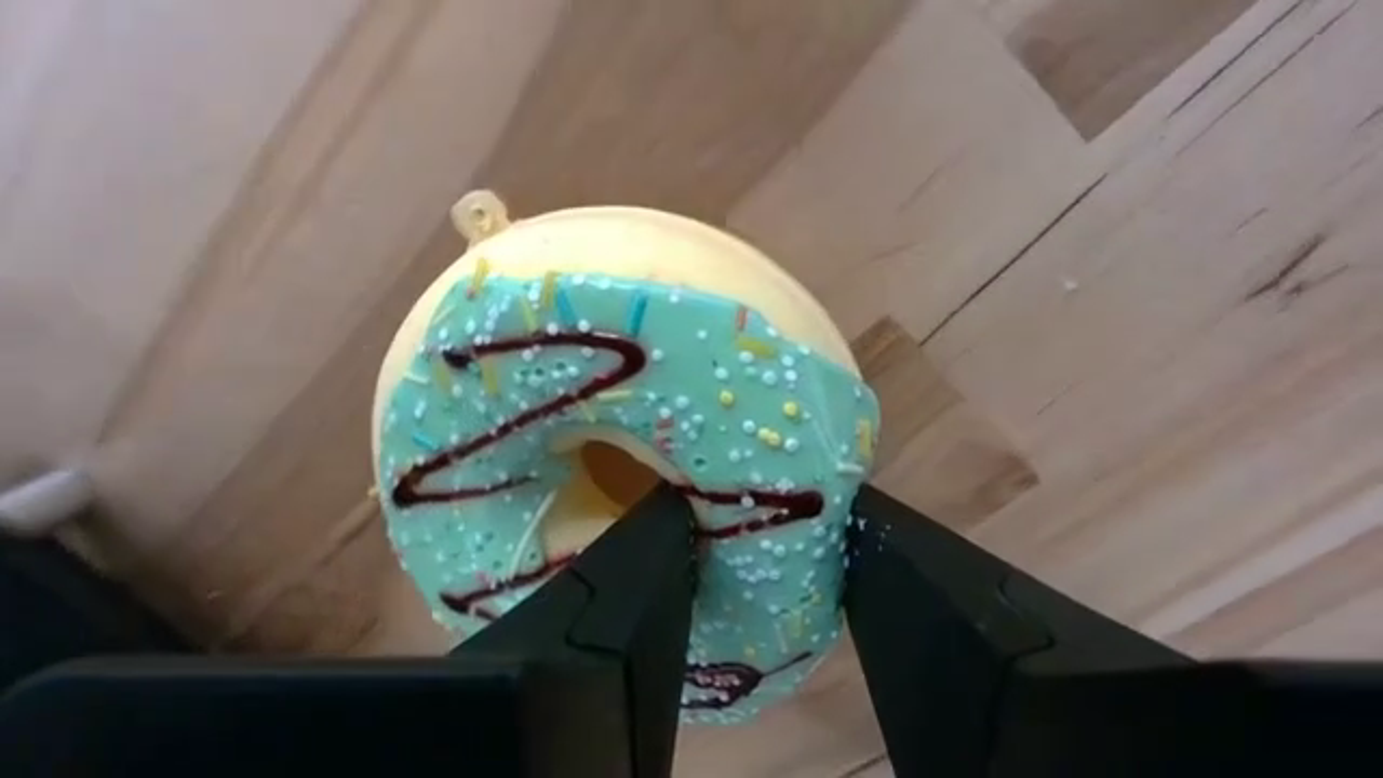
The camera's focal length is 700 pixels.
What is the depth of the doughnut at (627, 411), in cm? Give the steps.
True size ~ 7.1 cm
Opposite edges: (388, 354), (846, 531)
Size in the image = sqrt((846 - 388)**2 + (531 - 354)**2) = 491 px
Depth = focal length * true size / size in the image = 700 * 7.1 / 491 = 10.1 cm
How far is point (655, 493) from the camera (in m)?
0.10
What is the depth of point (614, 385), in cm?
9.3
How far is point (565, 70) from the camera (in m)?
0.12
